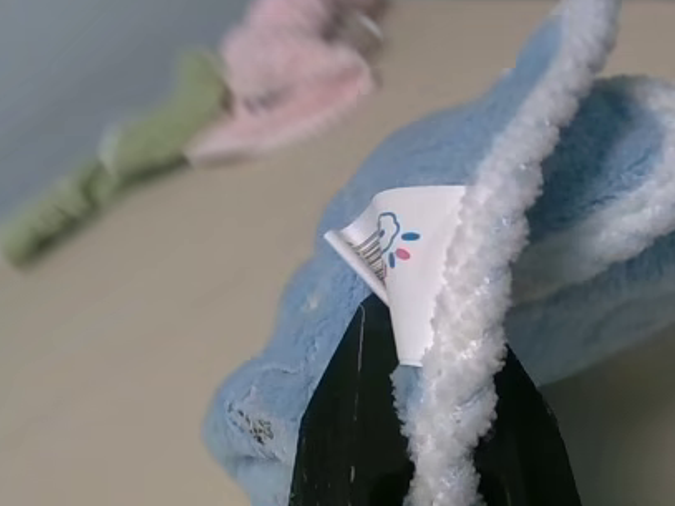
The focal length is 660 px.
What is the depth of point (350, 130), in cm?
49.7
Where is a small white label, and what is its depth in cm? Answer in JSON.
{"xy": [397, 246], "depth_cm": 11.3}
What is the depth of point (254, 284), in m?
0.38
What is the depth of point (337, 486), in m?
0.08
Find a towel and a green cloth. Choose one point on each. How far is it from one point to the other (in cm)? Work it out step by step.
Towel: pixel (621, 229), depth: about 10.9 cm
Green cloth: pixel (98, 180), depth: about 64.3 cm
Difference in the image plane: about 29.9 cm
Depth difference = 64.3 - 10.9 = 53.4 cm
Straight-line distance = sqrt(difference in the image plane^2 + depth difference^2) = sqrt(29.9^2 + 53.4^2) = 61.2 cm
